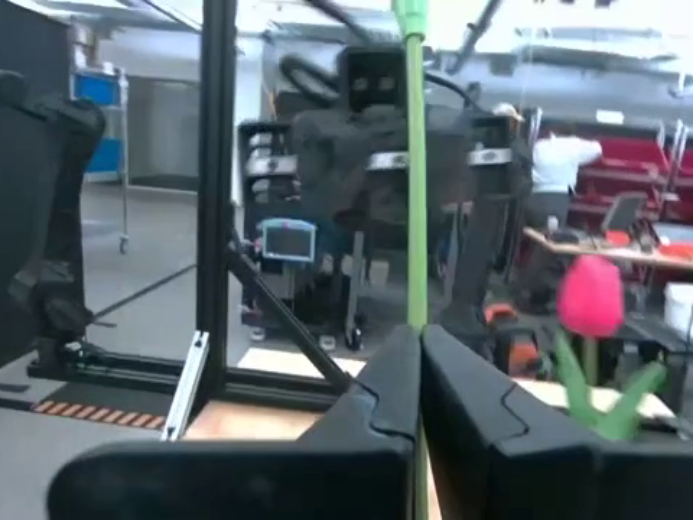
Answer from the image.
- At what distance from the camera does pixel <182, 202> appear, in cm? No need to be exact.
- It's roughly 474 cm from the lens.
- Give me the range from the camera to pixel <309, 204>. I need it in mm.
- Estimated at 297 mm.
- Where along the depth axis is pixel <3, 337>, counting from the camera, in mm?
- That's 2404 mm.
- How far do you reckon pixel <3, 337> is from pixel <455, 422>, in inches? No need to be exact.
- roughly 115 in
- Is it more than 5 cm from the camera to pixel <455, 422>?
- Yes.
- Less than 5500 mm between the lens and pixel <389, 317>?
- Yes.
